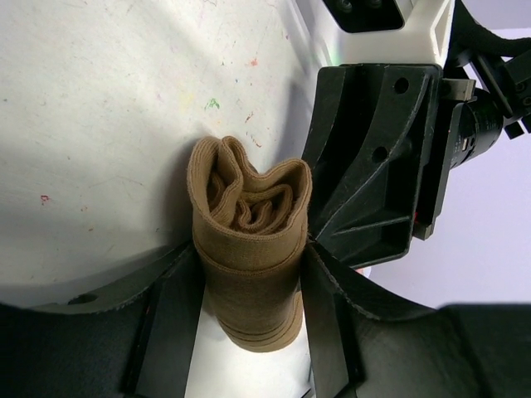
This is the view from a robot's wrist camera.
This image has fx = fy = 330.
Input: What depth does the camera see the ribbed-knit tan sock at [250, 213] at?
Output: 13.5 cm
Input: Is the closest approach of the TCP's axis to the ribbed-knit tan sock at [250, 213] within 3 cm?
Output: yes
